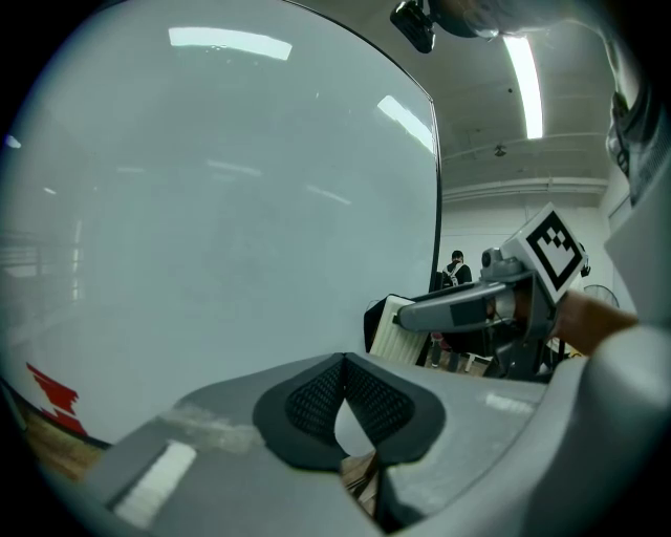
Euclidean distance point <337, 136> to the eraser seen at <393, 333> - 9.6 in.
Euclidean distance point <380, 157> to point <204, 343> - 12.8 in.
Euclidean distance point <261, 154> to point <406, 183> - 9.1 in.
